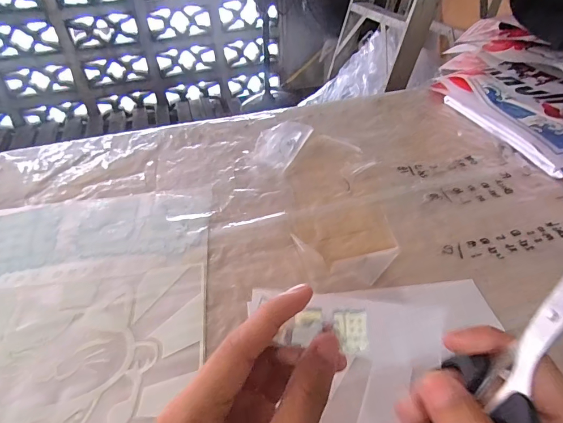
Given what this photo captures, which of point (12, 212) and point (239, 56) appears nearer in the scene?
point (12, 212)

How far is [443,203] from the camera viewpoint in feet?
1.541

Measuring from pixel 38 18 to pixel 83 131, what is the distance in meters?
0.624

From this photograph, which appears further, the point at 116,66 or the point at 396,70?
the point at 116,66

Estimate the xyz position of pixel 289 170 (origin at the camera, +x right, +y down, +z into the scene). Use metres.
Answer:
(0.011, -0.057, 0.530)

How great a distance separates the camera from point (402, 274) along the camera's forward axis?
0.388 metres

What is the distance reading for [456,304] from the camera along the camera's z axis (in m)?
0.360

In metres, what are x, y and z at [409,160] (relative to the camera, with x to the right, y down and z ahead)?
(0.183, -0.073, 0.538)

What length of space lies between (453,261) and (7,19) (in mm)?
2563

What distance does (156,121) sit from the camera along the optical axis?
239.6cm

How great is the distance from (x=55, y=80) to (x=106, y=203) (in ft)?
7.295

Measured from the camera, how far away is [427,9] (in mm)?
1116

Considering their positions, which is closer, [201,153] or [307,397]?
[307,397]

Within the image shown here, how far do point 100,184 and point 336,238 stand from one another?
0.325m

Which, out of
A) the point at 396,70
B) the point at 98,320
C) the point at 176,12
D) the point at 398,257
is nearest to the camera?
the point at 98,320

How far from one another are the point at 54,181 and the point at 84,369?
301mm

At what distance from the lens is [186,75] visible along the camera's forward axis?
2.491m

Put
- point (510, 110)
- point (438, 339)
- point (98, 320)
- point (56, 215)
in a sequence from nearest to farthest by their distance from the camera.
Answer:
point (438, 339), point (98, 320), point (56, 215), point (510, 110)

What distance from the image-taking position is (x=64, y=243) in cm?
43.6

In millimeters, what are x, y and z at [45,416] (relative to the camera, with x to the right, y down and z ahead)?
(-182, 158, 294)

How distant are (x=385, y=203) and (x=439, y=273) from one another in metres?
0.118

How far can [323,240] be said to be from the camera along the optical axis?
0.428m

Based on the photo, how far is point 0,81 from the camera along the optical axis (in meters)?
2.199
